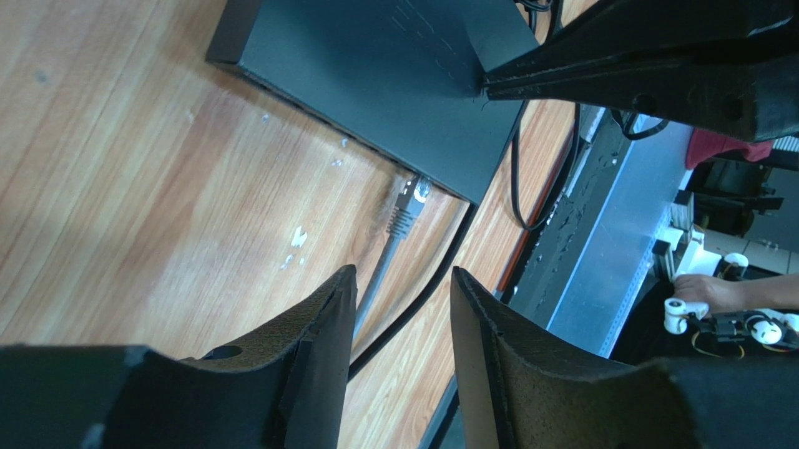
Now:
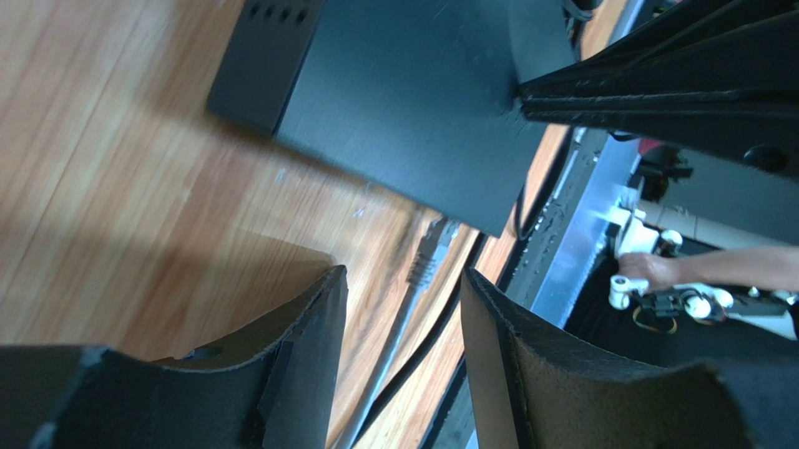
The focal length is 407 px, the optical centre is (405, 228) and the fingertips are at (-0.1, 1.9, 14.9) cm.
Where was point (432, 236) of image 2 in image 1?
[407, 192]
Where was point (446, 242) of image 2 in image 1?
[419, 196]
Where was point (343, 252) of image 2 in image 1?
[324, 196]
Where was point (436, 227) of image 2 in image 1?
[411, 184]
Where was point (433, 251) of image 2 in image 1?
[407, 203]
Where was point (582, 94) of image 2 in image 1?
[521, 73]
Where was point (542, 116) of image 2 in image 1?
[499, 95]
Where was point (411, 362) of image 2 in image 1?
[399, 320]
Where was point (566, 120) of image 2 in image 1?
[515, 96]
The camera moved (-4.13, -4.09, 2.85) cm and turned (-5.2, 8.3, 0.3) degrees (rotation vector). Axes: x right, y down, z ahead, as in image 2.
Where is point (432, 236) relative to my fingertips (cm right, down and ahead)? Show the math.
Match in image 1: (407, 192)
Lens distortion: small
With the camera's turn undone = (407, 192) rotated by (5.2, -8.3, -0.3) degrees = (347, 154)
Parallax in x = 347 - 432 = -85 px
Pixels from centre = 347 - 405 = -58 px
Depth = (focal length * move right - pixels from centre * move ahead) / parallax = (407 * (-4.13) - (-58) * 2.85) / (-85) = (-1680.91 - (-165.3)) / (-85) = -1515.61 / (-85) = 17.8 cm
Right of the camera = (x - centre x) * depth / focal length = (432 - 405) * 17.8 / 407 = 1.2 cm
Down from the camera = (y - centre y) * depth / focal length = (236 - 228) * 17.8 / 407 = 0.3 cm
Offset = (right, down, depth) - fingertips = (1.2, 0.3, 17.8) - (-0.1, 1.9, 14.9) = (1.3, -1.6, 2.9) cm
Between the fingers? no
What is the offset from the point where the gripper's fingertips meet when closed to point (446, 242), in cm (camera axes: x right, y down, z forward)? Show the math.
Match in image 1: (419, 196)
Lens distortion: small
With the camera's turn undone = (419, 196) rotated by (5.2, -8.3, -0.3) degrees = (359, 158)
Parallax in x = 359 - 446 = -87 px
Pixels from centre = 359 - 405 = -46 px
Depth = (focal length * move right - pixels from centre * move ahead) / parallax = (407 * (-4.13) - (-46) * 2.85) / (-87) = (-1680.91 - (-131.1)) / (-87) = -1549.81 / (-87) = 17.8 cm
Right of the camera = (x - centre x) * depth / focal length = (446 - 405) * 17.8 / 407 = 1.8 cm
Down from the camera = (y - centre y) * depth / focal length = (242 - 228) * 17.8 / 407 = 0.6 cm
Offset = (right, down, depth) - fingertips = (1.8, 0.6, 17.8) - (-0.1, 1.9, 14.9) = (1.9, -1.3, 2.9) cm
Between the fingers? no
